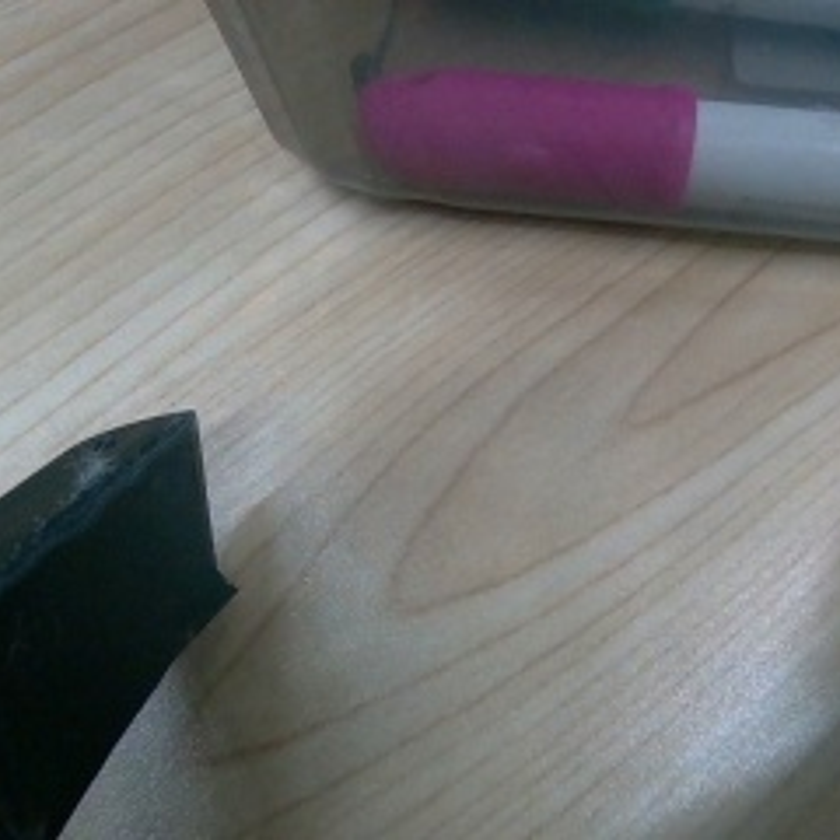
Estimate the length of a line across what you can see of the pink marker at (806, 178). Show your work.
Real size ≈ 1.6 cm
Endpoints: (802, 228), (812, 113)
Size in the image = √((812 - 802)² + (228 - 113)²) = 115 px
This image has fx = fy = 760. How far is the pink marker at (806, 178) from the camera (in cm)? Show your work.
Depth = focal length · real size / size in the image = 760 · 1.6 / 115 = 10.6 cm
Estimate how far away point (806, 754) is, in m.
0.09
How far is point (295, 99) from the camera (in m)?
0.10
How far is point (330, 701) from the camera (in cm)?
9.3
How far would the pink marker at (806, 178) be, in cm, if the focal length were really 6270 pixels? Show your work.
Depth = focal length · real size / size in the image = 6270 · 1.6 / 115 = 87.2 cm
